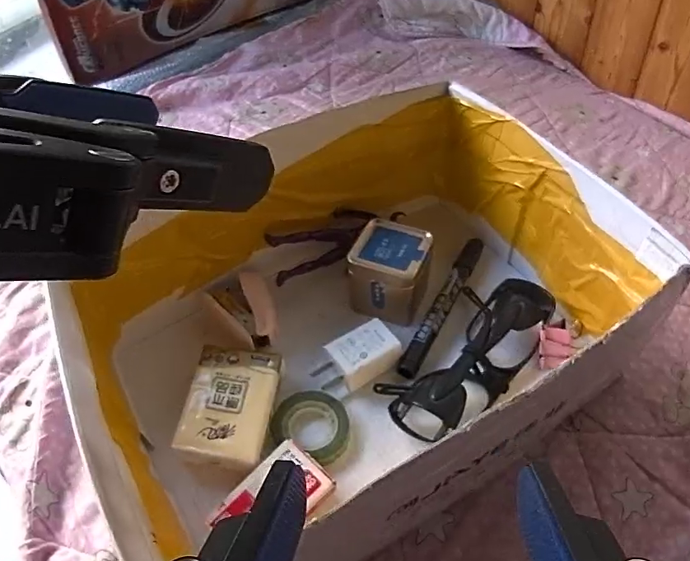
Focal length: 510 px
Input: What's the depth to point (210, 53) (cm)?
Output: 66.3
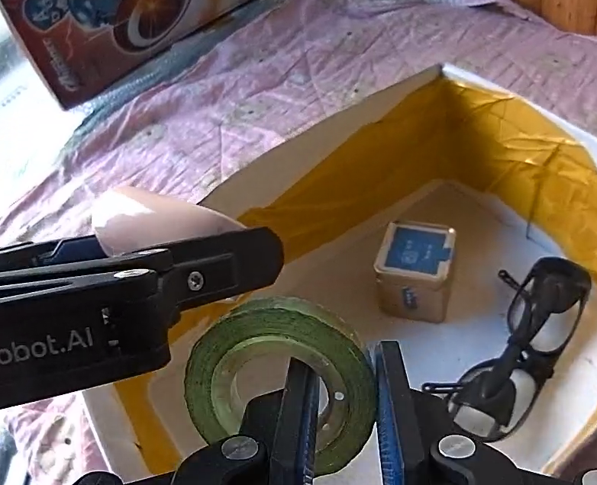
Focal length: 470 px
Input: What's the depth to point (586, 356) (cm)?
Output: 26.4
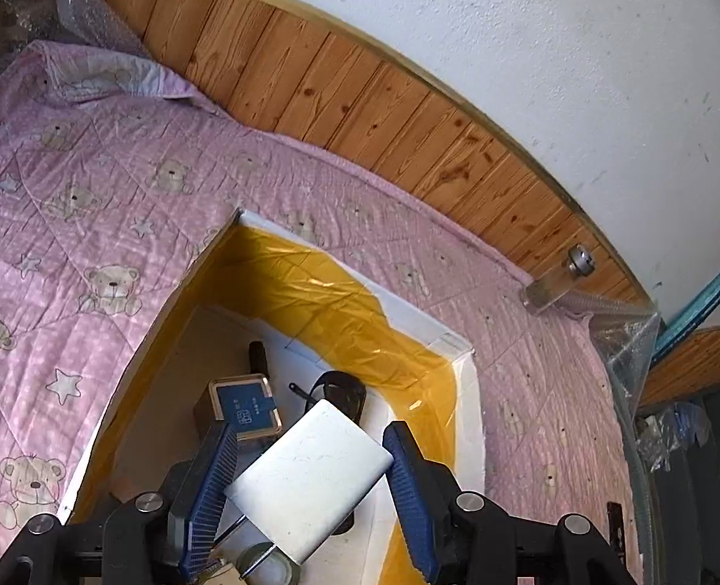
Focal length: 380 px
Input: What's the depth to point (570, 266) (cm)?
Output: 70.6
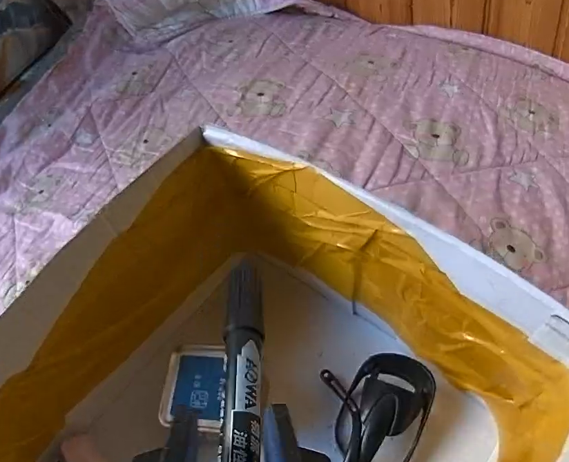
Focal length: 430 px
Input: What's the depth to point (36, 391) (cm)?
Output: 19.7
